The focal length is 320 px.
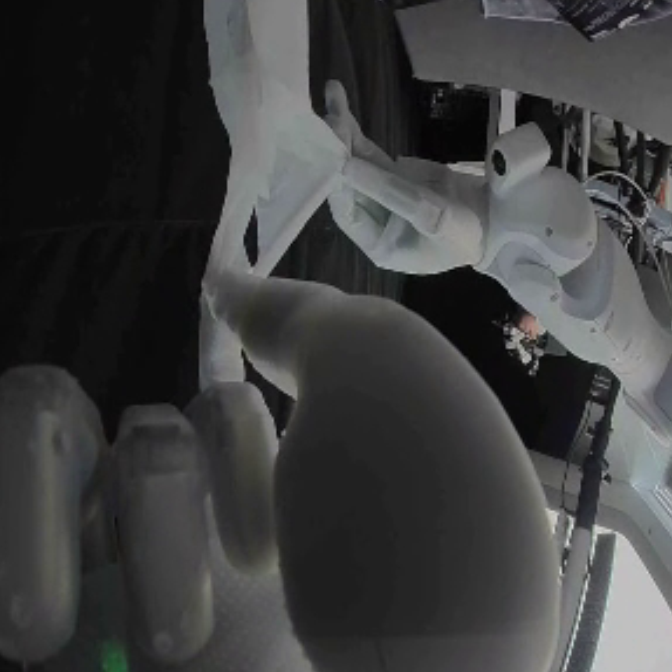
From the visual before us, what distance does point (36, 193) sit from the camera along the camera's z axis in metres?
0.256

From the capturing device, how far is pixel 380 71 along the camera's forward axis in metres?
1.512

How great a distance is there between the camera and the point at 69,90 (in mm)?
259

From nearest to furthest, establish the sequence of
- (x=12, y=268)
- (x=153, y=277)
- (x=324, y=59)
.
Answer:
(x=12, y=268), (x=153, y=277), (x=324, y=59)

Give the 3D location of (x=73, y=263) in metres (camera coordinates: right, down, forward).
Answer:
(-0.347, -0.089, 0.325)

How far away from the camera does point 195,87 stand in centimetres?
44.9

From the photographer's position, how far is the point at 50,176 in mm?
268

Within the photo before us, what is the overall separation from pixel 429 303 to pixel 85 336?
2.845 m

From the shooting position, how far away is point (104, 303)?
0.383 metres

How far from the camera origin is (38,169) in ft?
0.824

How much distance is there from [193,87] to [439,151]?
2.984 metres

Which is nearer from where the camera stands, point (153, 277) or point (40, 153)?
point (40, 153)

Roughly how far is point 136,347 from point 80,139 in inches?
10.92

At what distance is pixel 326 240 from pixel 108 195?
0.802m

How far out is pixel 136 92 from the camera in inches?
13.84

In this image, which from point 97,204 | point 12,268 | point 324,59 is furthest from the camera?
point 324,59

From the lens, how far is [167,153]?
434 mm

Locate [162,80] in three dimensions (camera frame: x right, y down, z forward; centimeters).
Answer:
(-25.3, -32.9, 38.5)

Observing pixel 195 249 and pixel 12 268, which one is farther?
pixel 195 249

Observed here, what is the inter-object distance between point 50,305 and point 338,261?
3.399 ft

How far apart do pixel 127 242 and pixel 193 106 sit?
0.223m

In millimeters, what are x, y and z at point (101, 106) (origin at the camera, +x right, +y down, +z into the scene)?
(-300, -261, 309)

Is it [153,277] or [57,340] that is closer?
[57,340]
